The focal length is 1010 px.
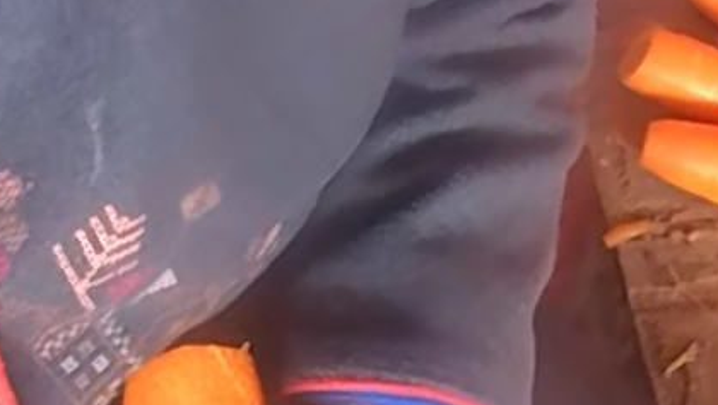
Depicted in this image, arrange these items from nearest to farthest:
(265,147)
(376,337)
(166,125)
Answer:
1. (166,125)
2. (265,147)
3. (376,337)

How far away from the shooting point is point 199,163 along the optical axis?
22.8 cm

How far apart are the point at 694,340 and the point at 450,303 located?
0.987 ft

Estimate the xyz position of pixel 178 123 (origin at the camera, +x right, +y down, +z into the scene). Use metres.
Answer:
(-0.038, -0.017, 0.213)

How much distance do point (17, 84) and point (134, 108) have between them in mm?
31

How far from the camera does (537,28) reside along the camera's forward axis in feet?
1.10

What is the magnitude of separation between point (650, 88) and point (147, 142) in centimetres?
45.5

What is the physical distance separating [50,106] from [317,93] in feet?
0.22

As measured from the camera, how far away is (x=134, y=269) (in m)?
0.24

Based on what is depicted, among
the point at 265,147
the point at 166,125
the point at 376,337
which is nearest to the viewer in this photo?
the point at 166,125

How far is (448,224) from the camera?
0.31 meters

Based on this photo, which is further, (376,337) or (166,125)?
(376,337)

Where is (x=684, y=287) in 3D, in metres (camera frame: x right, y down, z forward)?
(0.181, 0.047, 0.566)

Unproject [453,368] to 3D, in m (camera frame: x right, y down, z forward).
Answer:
(0.026, 0.046, 0.281)

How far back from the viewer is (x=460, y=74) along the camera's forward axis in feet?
1.06

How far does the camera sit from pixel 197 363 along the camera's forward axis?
28.2 centimetres

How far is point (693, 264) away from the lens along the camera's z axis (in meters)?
0.58

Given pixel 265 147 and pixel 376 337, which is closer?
pixel 265 147

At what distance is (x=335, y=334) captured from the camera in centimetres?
29.6

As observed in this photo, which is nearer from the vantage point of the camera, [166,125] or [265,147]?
[166,125]

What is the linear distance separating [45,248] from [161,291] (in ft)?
0.14

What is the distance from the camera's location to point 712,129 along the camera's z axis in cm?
57.9

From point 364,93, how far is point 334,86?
13mm
